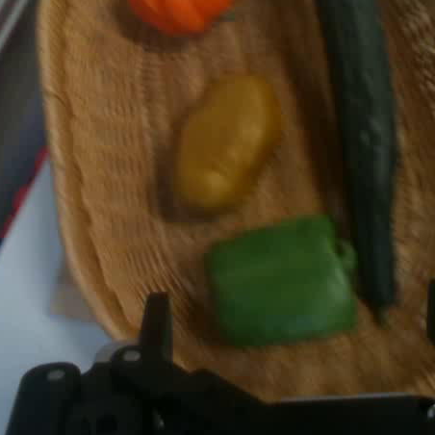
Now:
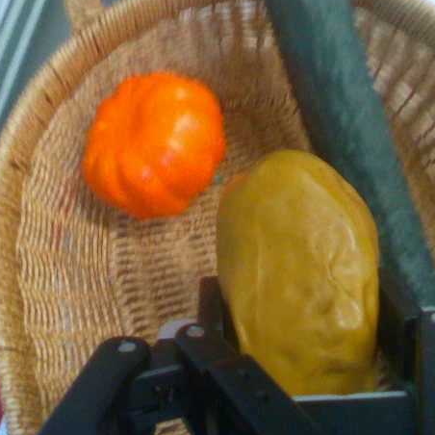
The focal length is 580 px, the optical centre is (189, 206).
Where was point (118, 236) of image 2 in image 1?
[144, 50]
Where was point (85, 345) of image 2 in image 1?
[109, 127]
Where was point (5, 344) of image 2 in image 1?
[52, 94]
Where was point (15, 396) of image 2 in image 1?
[58, 132]
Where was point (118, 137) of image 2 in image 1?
out of view
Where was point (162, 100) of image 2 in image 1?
out of view
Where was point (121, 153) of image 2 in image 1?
out of view
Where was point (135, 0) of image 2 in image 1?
out of view
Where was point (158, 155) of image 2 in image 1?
out of view
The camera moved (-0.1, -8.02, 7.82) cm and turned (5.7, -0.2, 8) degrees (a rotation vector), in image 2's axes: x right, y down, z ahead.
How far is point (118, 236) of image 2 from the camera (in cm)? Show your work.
Match in image 1: (144, 50)
Lens distortion: small
With the camera's turn undone = (144, 50) rotated by (-5.7, 0.2, -8) degrees = (130, 118)
Parallax in y = 118 − 236 = -118 px
Pixels from centre = 118 − 206 = -88 px
Depth = (focal length × move down − pixels from centre × move ahead) / parallax = (580 × (-8.02) − (-88) × 7.82) / (-118) = (-4651.6 − (-688.16)) / (-118) = -3963.44 / (-118) = 33.6 cm
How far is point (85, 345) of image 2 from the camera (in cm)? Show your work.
Match in image 1: (109, 127)
Lens distortion: small
With the camera's turn undone = (109, 127) rotated by (-5.7, 0.2, -8) degrees = (106, 197)
Parallax in y = 197 − 345 = -148 px
Pixels from centre = 197 − 206 = -9 px
Depth = (focal length × move down − pixels from centre × move ahead) / parallax = (580 × (-8.02) − (-9) × 7.82) / (-148) = (-4651.6 − (-70.38)) / (-148) = -4581.22 / (-148) = 31.0 cm
